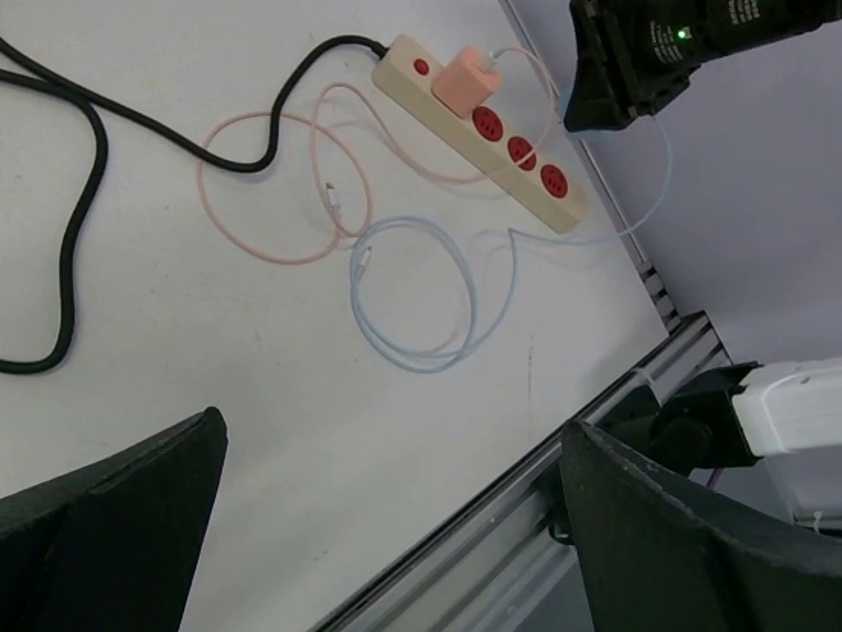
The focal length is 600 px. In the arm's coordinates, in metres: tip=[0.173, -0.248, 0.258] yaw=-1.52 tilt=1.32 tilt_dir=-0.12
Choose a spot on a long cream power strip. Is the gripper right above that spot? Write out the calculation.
Long cream power strip: pixel (405, 73)
Going straight down, the gripper lands at: (158, 520)
Error right in the image ≈ 0.126 m
Error up in the image ≈ 0.379 m
Image right, in the arm's axes = (cos(yaw), sin(yaw)) = (cos(-1.52), sin(-1.52)) = (0.051, -0.999)
Image up, in the arm's axes = (-sin(yaw), cos(yaw)) = (0.999, 0.051)
Move = error right · image right + error up · image up = 0.126 · (0.051, -0.999) + 0.379 · (0.999, 0.051) = (0.385, -0.107) m
Target = tip + move = (0.173, -0.248) + (0.385, -0.107) = (0.558, -0.355) m
Distance to move = √(0.385² + (-0.107)²) = 0.400 m
Lined up (within 0.02 m)? 0.400 ≥ 0.02, so no
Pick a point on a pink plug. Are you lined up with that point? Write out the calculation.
Pink plug: pixel (463, 87)
Going straight down, the gripper lands at: (158, 520)
Error right in the image ≈ 0.168 m
Error up in the image ≈ 0.365 m
Image right, in the arm's axes = (cos(yaw), sin(yaw)) = (cos(-1.52), sin(-1.52)) = (0.051, -0.999)
Image up, in the arm's axes = (-sin(yaw), cos(yaw)) = (0.999, 0.051)
Move = error right · image right + error up · image up = 0.168 · (0.051, -0.999) + 0.365 · (0.999, 0.051) = (0.373, -0.149) m
Target = tip + move = (0.173, -0.248) + (0.373, -0.149) = (0.546, -0.397) m
Distance to move = √(0.373² + (-0.149)²) = 0.402 m
Lined up (within 0.02 m)? 0.402 ≥ 0.02, so no
